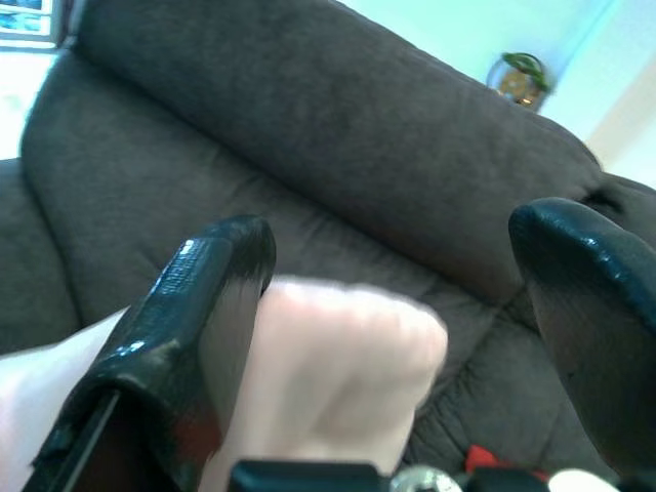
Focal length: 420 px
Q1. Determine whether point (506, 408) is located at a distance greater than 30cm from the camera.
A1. Yes.

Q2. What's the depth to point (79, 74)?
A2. About 54.1cm.

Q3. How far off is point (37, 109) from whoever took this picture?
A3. About 54.1cm.

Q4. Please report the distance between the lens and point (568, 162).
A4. About 47.5cm.

